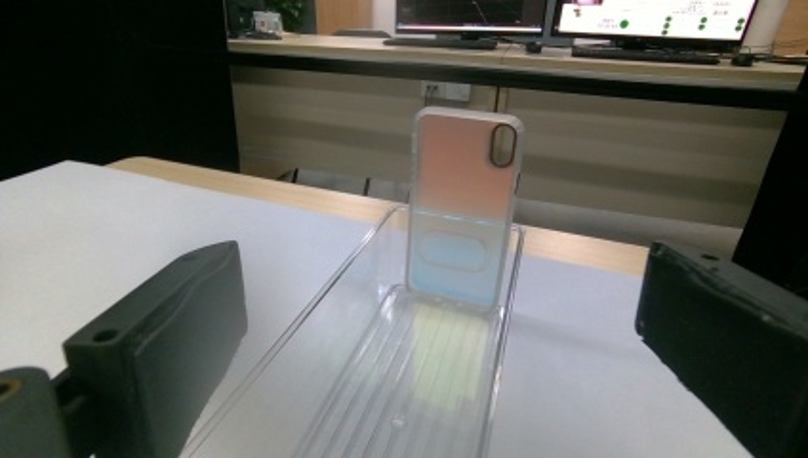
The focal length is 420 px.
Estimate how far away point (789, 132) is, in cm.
90.2
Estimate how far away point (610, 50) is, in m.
1.417
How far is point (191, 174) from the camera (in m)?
0.618
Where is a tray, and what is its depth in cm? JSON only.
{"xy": [429, 373], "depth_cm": 26.7}
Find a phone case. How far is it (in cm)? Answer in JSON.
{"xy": [464, 220], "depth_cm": 29.9}
